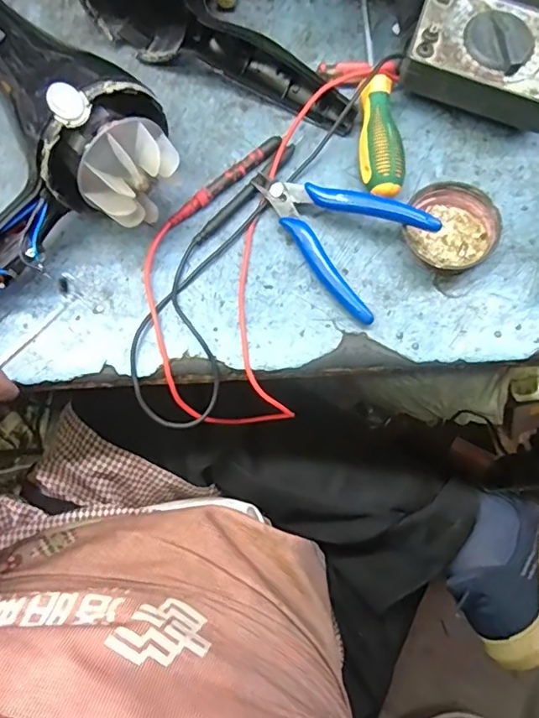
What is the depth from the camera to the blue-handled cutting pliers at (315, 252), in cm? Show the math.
Edges: (252, 181), (440, 227)
True size across the view ≈ 13.1 cm
Apparent size = √((440 − 252)² + (227 − 181)²) = 194 px
Focal length ≈ 530 px
Depth = focal length × true size / apparent size = 530 × 13.1 / 194 = 35.8 cm
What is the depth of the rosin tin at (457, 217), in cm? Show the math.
Edges: (403, 228), (502, 228)
True size across the view ≈ 6.7 cm
Apparent size = 502 − 403 = 99 px
Depth = focal length × true size / apparent size = 530 × 6.7 / 99 = 35.9 cm
